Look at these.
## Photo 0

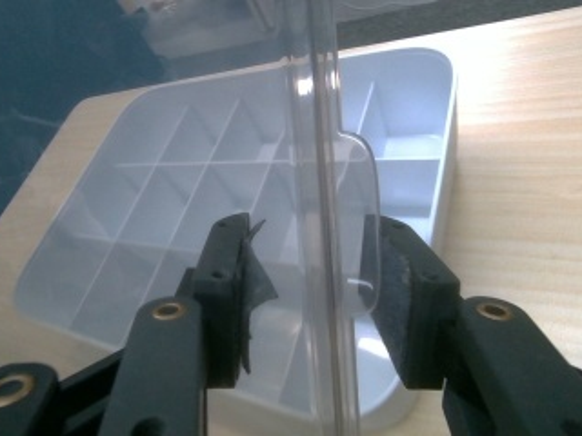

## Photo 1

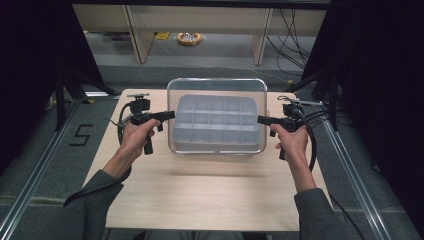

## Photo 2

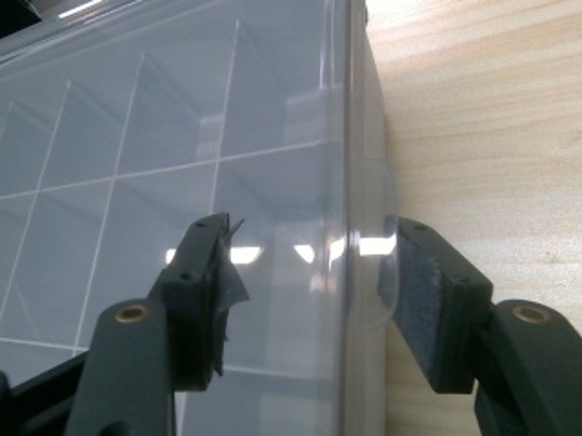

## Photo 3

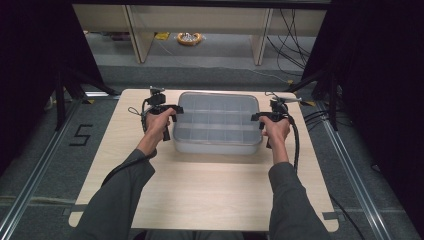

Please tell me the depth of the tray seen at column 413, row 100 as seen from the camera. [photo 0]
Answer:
30.1 cm
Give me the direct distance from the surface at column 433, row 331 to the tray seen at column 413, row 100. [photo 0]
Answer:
25.9 cm
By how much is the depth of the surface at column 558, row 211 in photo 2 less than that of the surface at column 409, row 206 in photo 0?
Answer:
12.1 cm
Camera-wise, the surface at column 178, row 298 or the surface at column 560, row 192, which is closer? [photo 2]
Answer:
The surface at column 178, row 298
